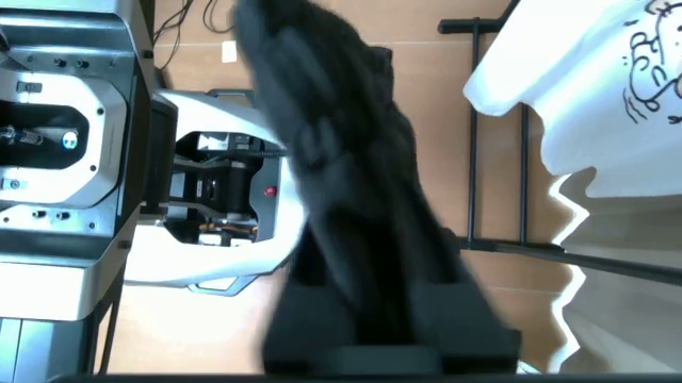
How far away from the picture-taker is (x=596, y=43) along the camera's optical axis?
522mm

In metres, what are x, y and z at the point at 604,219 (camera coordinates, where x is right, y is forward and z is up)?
(0.727, 0.924, -0.086)

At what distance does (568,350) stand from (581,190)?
1.615 feet

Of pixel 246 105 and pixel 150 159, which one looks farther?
pixel 246 105

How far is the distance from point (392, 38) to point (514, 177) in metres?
0.628

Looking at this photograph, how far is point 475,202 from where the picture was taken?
1.121 m

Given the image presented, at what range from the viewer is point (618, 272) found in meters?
0.510

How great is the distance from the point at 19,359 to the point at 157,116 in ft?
0.990

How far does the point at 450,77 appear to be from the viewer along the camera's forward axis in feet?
3.871

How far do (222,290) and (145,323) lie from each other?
19.11 inches

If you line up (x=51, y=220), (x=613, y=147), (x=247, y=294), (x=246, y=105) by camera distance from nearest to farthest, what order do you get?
(x=51, y=220), (x=613, y=147), (x=246, y=105), (x=247, y=294)

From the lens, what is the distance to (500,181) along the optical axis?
44.01 inches

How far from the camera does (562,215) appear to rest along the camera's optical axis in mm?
1089

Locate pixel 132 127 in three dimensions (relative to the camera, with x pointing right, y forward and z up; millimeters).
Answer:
(-229, 382, 68)

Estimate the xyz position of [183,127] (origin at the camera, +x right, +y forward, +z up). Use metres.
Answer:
(-0.454, 1.010, 0.181)

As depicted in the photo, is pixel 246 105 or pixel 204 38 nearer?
pixel 246 105

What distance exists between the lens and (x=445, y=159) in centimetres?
115.0

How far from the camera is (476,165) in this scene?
3.711ft

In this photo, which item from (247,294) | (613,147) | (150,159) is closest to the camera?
(150,159)

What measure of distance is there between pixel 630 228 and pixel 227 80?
1.293 m

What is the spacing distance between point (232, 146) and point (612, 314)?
1113mm

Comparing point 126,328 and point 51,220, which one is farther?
point 126,328

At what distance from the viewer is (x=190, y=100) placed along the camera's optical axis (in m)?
1.006
